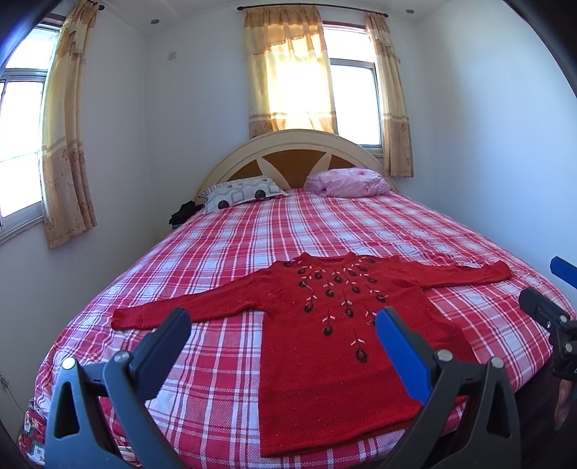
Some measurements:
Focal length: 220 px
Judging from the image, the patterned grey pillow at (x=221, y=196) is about 0.53 meters long.
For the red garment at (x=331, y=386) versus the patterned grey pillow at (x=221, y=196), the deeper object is the patterned grey pillow.
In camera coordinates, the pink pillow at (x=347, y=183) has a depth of 1.49 meters.
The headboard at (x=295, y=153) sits 1.84 meters from the camera.
